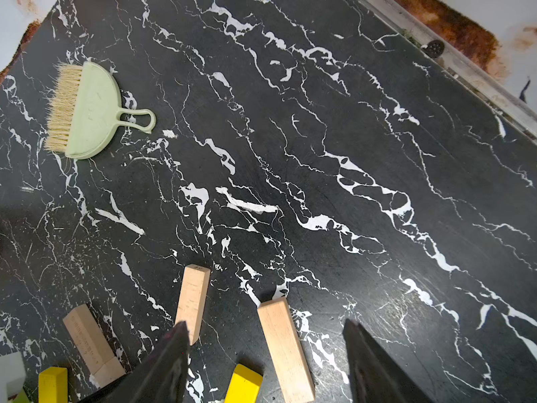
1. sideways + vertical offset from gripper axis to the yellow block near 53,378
27.0 centimetres left and 21.9 centimetres down.
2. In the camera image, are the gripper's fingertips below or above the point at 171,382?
Above.
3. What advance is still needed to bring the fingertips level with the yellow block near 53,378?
Roughly 9.6 centimetres.
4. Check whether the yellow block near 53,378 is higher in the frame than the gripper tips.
No.
